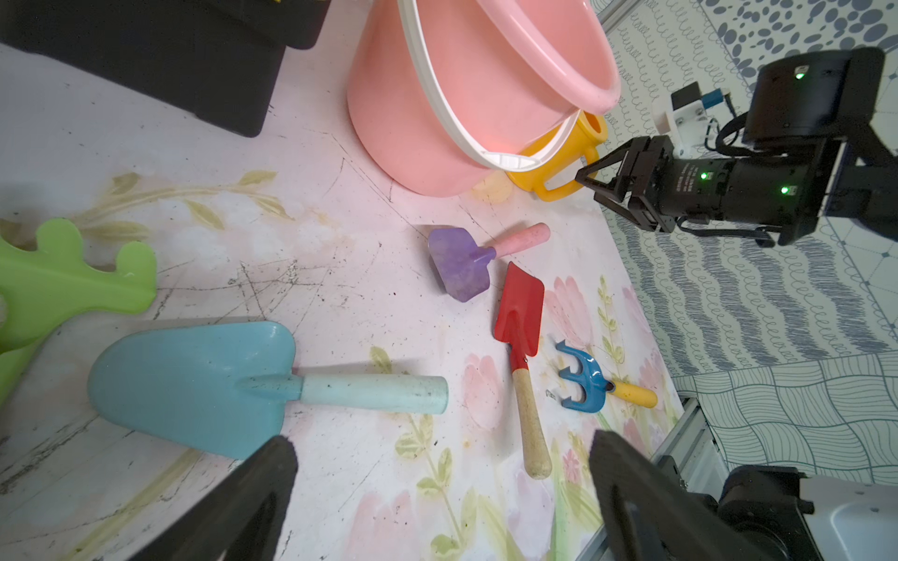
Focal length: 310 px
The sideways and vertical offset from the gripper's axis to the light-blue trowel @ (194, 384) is 13.6 cm left and 4.1 cm down.
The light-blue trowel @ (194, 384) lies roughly 15.7 cm from the fingertips.
